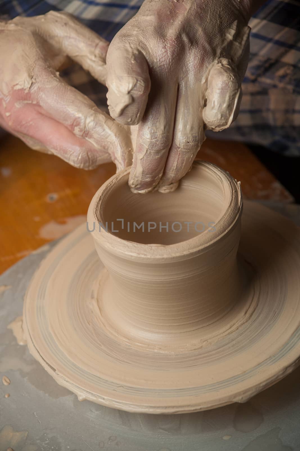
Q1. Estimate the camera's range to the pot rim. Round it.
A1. The camera is separated from the pot rim by 44 centimetres.

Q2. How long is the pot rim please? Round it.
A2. The estimated length of the pot rim is 10 centimetres.

